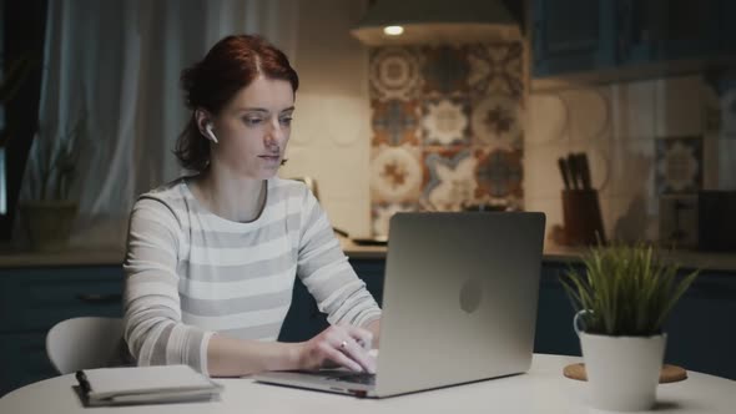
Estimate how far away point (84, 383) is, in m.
2.133
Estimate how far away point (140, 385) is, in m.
2.100
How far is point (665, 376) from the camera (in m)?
2.272
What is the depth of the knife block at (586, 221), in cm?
402.5
